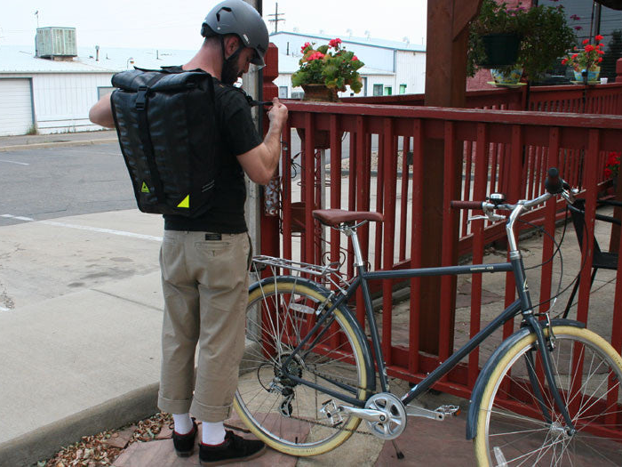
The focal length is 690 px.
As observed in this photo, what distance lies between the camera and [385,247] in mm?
3800

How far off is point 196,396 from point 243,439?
0.36 m

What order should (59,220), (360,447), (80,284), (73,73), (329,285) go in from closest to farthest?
(360,447) < (329,285) < (80,284) < (59,220) < (73,73)

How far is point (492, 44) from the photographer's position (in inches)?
227

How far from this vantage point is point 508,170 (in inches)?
255

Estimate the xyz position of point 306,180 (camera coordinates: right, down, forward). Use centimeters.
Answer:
(-3, -28, 366)

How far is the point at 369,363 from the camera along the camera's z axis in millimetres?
2899

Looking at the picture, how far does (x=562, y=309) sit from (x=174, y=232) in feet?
10.3

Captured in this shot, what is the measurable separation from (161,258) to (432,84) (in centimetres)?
161

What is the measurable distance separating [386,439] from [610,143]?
1542 millimetres

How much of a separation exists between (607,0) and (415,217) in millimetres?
4348

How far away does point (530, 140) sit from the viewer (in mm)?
2928

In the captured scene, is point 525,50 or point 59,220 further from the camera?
point 59,220

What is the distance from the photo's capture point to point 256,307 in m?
3.82

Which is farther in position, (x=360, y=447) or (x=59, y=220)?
(x=59, y=220)

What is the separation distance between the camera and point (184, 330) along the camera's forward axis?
293cm

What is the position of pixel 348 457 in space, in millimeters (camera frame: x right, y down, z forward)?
(169, 1001, 3103)

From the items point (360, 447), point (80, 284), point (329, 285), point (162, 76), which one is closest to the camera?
point (162, 76)

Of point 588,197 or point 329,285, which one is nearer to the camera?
point 588,197

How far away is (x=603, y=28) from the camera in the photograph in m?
10.7

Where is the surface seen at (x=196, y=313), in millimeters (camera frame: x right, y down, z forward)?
(-482, 337, 2922)

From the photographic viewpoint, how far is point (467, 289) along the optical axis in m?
5.44

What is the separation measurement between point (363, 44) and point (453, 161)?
147ft
